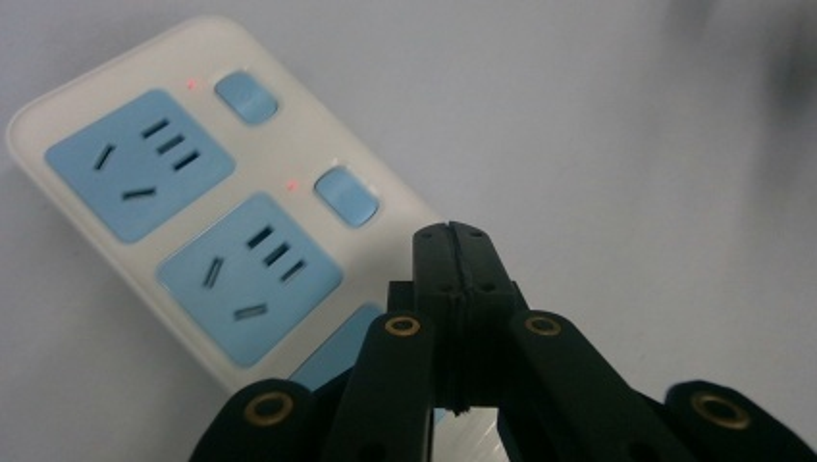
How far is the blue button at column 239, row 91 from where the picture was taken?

12.2 cm.

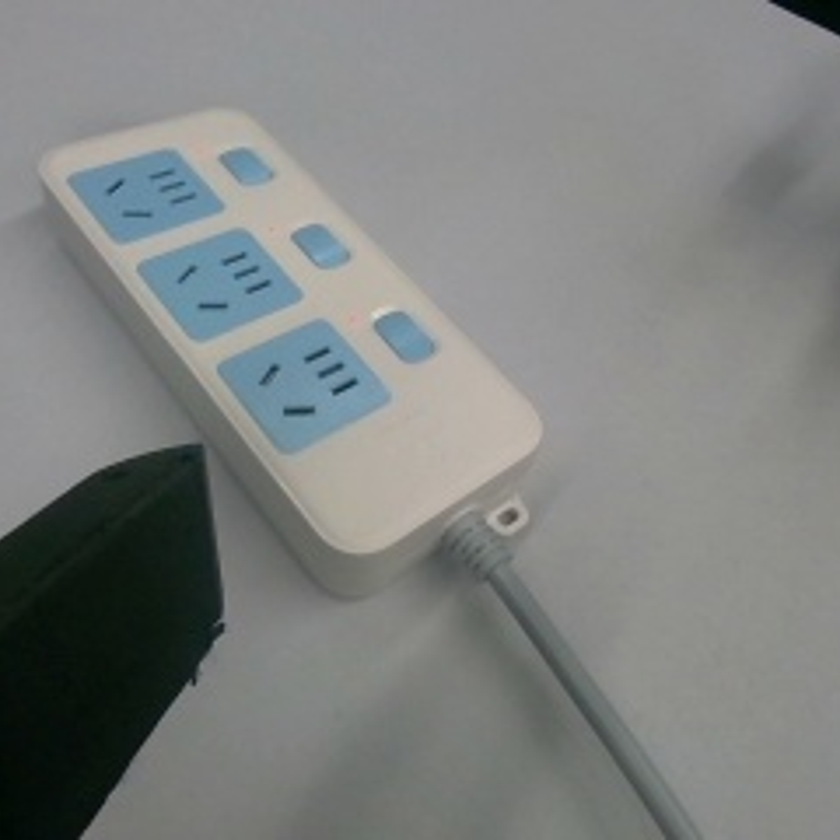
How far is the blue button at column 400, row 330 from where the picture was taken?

22.0 cm.

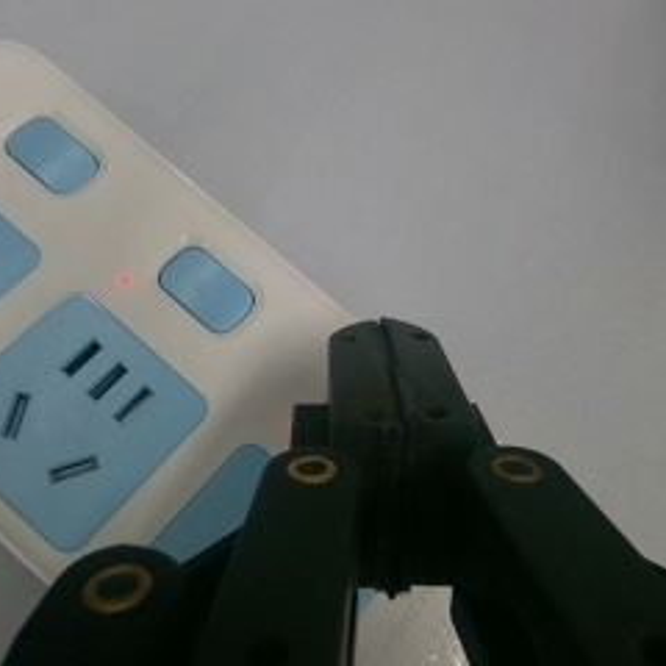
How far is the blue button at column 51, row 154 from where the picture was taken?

11.9 cm.

